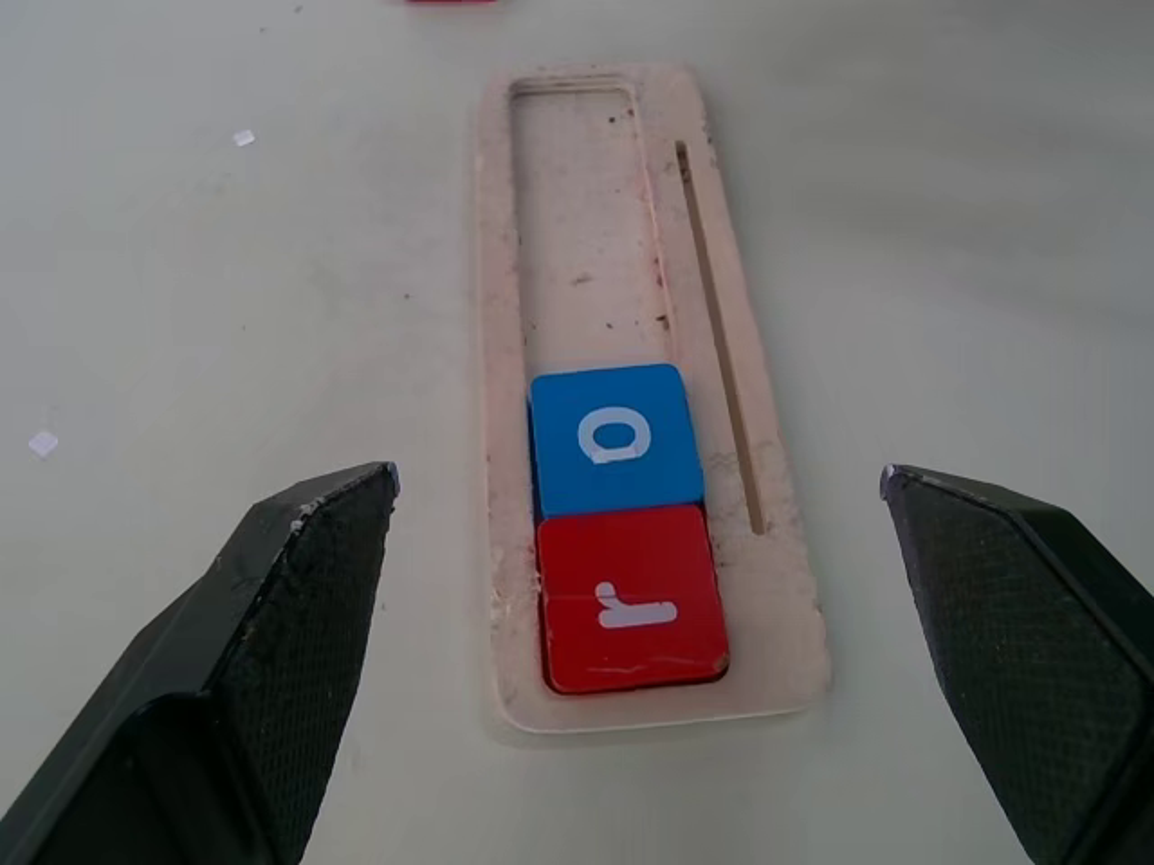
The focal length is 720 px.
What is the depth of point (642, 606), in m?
0.124
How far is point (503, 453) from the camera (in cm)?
14.4
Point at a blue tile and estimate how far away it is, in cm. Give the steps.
Pixel: (615, 449)
Opposite edges: (534, 447), (692, 431)
Size in pixels = √((692 - 534)² + (447 - 431)²) = 159 px
Physical size ≈ 3.1 cm
Depth = focal length · physical size / size in pixels = 720 · 3.1 / 159 = 14.0 cm
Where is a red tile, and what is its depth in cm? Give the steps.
Pixel: (631, 604)
Opposite edges: (622, 511), (639, 685)
Size in pixels = √((639 - 622)² + (685 - 511)²) = 175 px
Physical size ≈ 3.0 cm
Depth = focal length · physical size / size in pixels = 720 · 3.0 / 175 = 12.3 cm
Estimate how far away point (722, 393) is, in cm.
14.7
